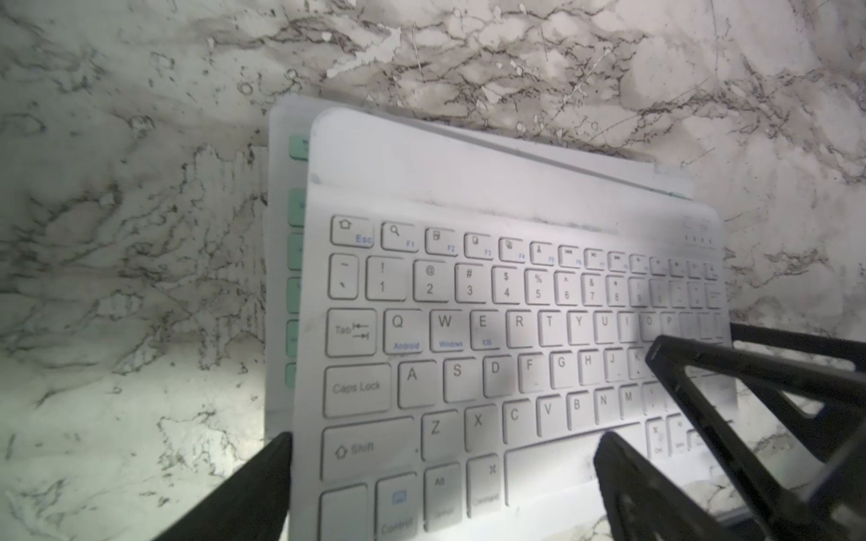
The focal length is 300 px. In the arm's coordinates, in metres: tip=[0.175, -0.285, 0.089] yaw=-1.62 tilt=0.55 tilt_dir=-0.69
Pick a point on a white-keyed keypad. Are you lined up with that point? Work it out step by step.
White-keyed keypad: at (492, 327)
Going straight down, the gripper lands at: (443, 446)
Error right in the picture ~ 0.022 m
Error up in the picture ~ 0.032 m
Picture right, in the arm's axes = (cos(yaw), sin(yaw)) = (cos(-1.62), sin(-1.62)) = (-0.049, -0.999)
Picture up, in the arm's axes = (-sin(yaw), cos(yaw)) = (0.999, -0.049)
Move = error right * picture right + error up * picture up = 0.022 * (-0.049, -0.999) + 0.032 * (0.999, -0.049) = (0.031, -0.024) m
Goal = tip + move = (0.175, -0.285) + (0.031, -0.024) = (0.206, -0.309) m
Distance to move = sqrt(0.031**2 + (-0.024)**2) = 0.039 m
Lined up (within 0.02 m)? 0.039 >= 0.02, so no
